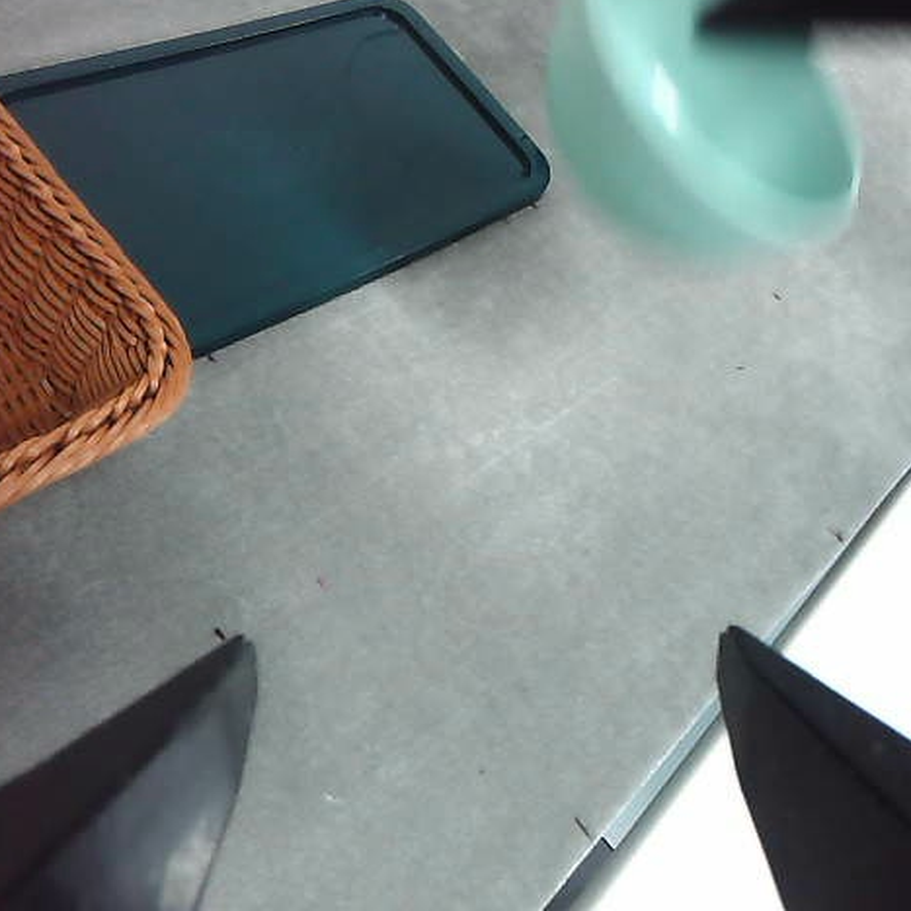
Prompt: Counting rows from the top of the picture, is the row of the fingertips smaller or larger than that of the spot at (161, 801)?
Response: Smaller

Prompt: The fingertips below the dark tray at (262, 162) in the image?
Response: Yes

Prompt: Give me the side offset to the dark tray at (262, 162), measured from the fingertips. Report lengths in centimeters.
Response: 11.5 cm to the left

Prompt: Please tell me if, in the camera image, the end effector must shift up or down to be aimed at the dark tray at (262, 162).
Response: Up

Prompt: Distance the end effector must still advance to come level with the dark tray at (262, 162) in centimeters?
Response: 36.0 cm

